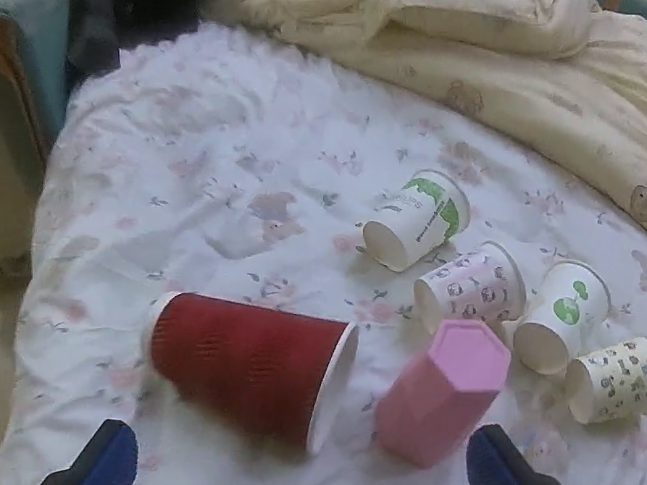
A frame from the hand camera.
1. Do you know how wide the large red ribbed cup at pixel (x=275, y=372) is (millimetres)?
Approximately 76 millimeters.
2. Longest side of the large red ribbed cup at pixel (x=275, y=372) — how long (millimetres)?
Approximately 135 millimeters.
